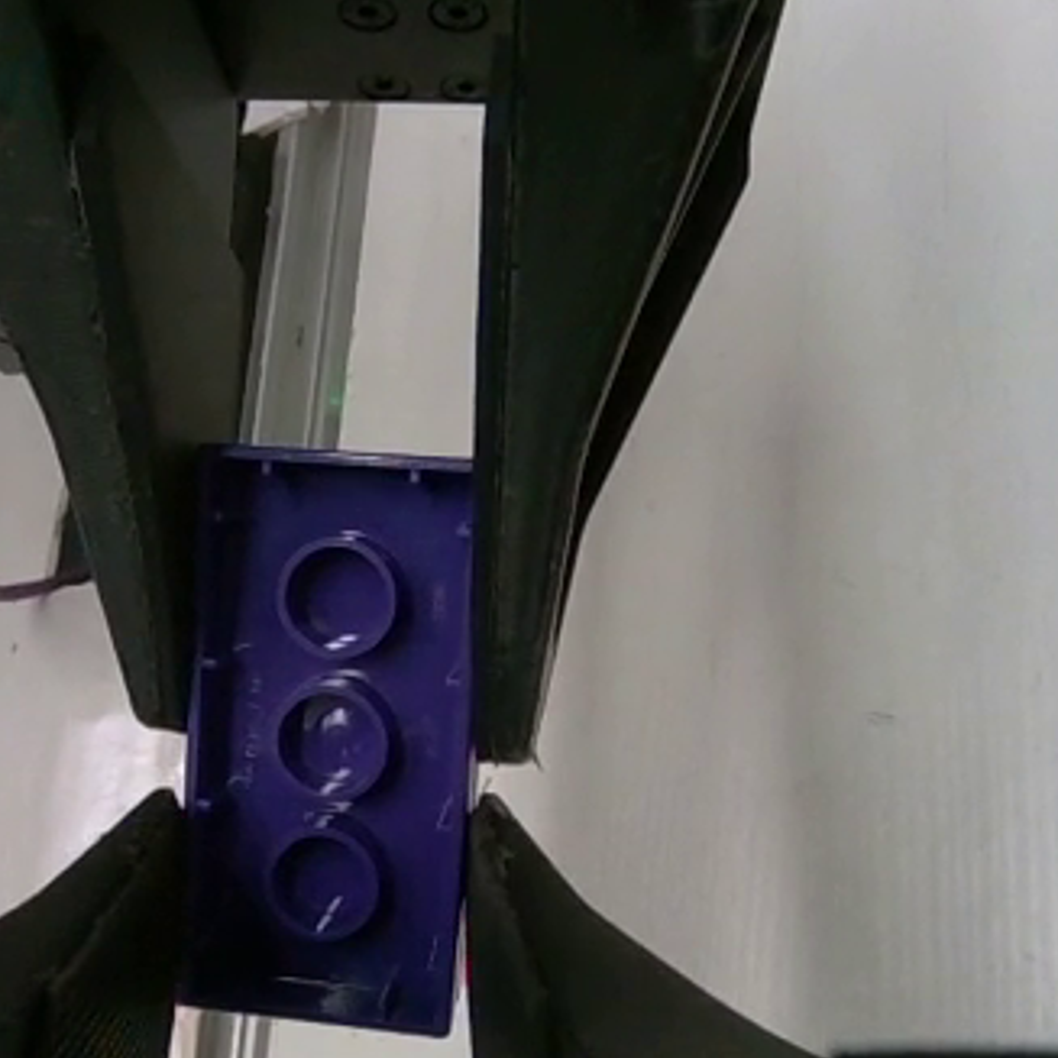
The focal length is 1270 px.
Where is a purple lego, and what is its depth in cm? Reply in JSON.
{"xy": [328, 729], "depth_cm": 14.2}
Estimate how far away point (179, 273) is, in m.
0.131
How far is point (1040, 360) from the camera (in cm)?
33.6
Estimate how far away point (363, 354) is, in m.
0.494
